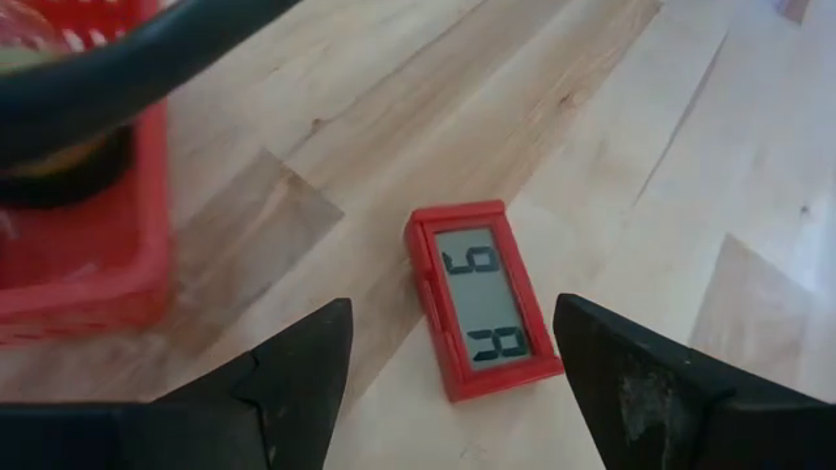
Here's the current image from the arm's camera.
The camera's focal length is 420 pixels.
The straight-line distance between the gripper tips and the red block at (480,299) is 0.030 metres.
